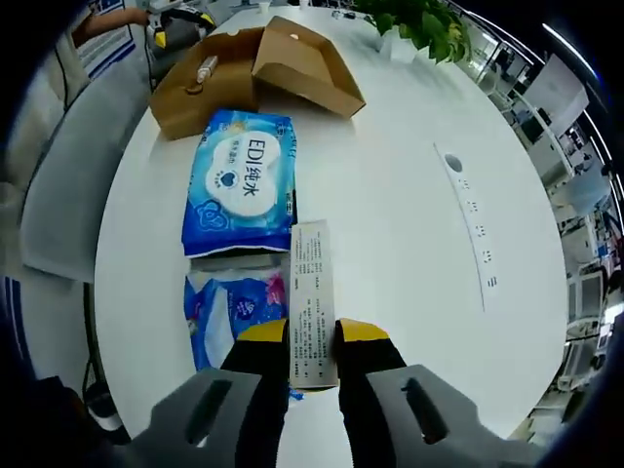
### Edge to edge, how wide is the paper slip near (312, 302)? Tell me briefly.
It measures about 25 mm.

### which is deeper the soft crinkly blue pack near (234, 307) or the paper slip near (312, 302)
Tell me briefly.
The soft crinkly blue pack.

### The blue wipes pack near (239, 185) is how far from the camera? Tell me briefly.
185 mm, roughly.

